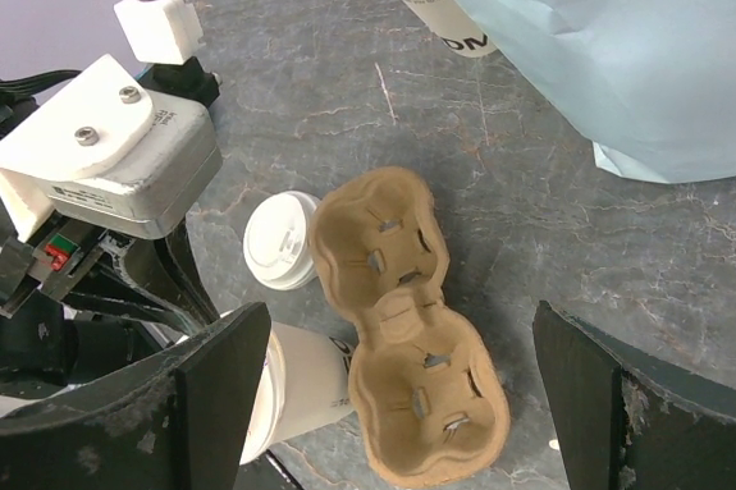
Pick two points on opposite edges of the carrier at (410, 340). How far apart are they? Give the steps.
Physical size ≈ 21.2 cm
Edge pixels: (361, 176), (453, 482)
Apparent size = sqrt((453 - 361)^2 + (482 - 176)^2) = 320 px
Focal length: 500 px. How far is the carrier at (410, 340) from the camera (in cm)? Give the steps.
Depth = focal length * physical size / apparent size = 500 * 21.2 / 320 = 33.1 cm
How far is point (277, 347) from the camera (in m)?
0.295
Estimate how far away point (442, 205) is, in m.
0.390
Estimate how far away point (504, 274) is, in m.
0.354
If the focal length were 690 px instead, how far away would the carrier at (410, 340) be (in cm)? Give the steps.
Depth = focal length * physical size / apparent size = 690 * 21.2 / 320 = 45.7 cm
